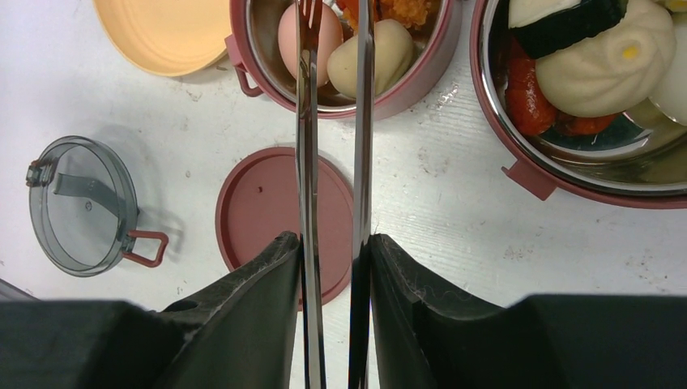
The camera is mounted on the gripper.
When the shallow yellow plate at pixel 168,34 is dragged toward the photo's centre, which side of it leads, left or right?
right
Which border of the frame, left or right, lies furthest from the shallow yellow plate at pixel 168,34?
right
